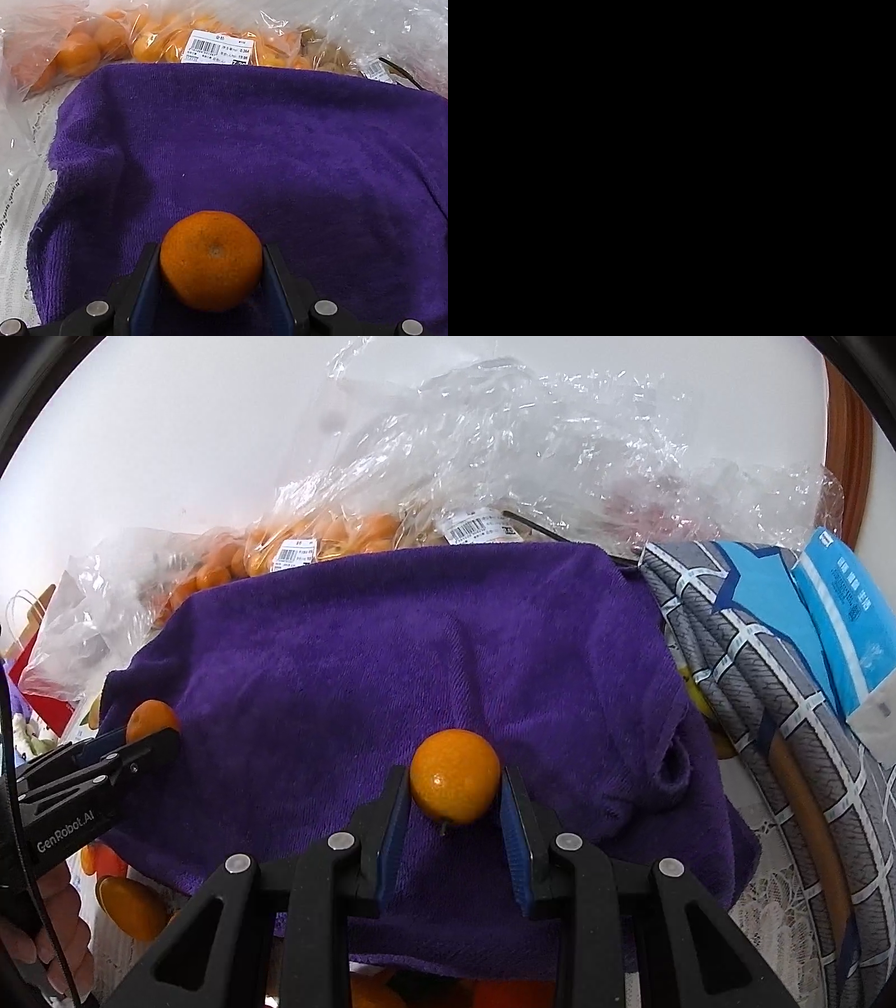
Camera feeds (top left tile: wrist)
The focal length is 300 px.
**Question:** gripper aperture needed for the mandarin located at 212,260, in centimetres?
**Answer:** I'd say 3.8 cm.

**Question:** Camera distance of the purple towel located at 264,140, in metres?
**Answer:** Around 0.201 m.

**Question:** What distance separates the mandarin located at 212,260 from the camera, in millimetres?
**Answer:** Around 102 mm.

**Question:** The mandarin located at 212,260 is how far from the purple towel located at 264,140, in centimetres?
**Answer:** Just about 11.8 cm.

